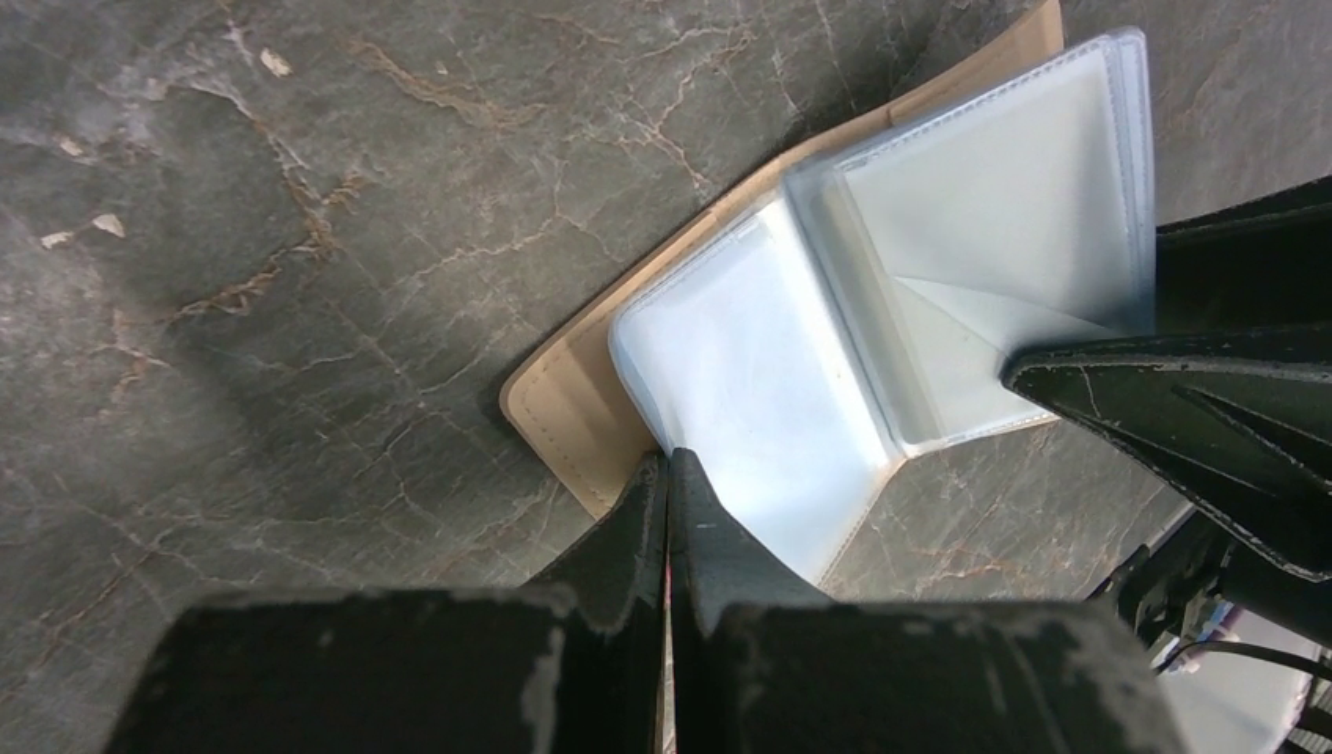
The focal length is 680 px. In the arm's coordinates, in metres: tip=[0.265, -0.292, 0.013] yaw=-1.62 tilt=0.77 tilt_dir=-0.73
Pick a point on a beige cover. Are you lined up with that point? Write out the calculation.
Beige cover: pixel (566, 404)
Spot straight below the gripper: (655, 454)
Offset right in the picture ≈ -0.021 m
Offset up in the picture ≈ 0.017 m
Picture right, in the arm's axes = (cos(yaw), sin(yaw)) = (cos(-1.62), sin(-1.62)) = (-0.049, -0.999)
Picture up, in the arm's axes = (-sin(yaw), cos(yaw)) = (0.999, -0.049)
Move = offset right · picture right + offset up · picture up = -0.021 · (-0.049, -0.999) + 0.017 · (0.999, -0.049) = (0.018, 0.020) m
Target = tip + move = (0.265, -0.292) + (0.018, 0.020) = (0.283, -0.272) m
Distance to move = √(0.018² + 0.020²) = 0.027 m
Lined up (within 0.02 m)? 0.027 ≥ 0.02, so no
